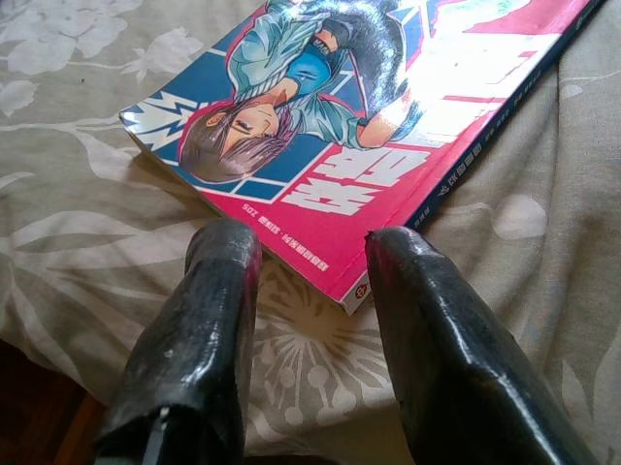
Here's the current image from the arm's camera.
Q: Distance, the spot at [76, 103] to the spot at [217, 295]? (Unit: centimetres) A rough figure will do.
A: Around 24cm.
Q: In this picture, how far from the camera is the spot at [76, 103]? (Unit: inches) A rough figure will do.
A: Around 10in.
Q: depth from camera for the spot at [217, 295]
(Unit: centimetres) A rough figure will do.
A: Around 7cm.
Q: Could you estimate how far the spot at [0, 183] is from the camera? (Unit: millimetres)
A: Around 229mm.
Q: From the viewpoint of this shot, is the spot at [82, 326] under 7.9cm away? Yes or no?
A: No.
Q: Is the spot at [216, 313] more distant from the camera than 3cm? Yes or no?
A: Yes.
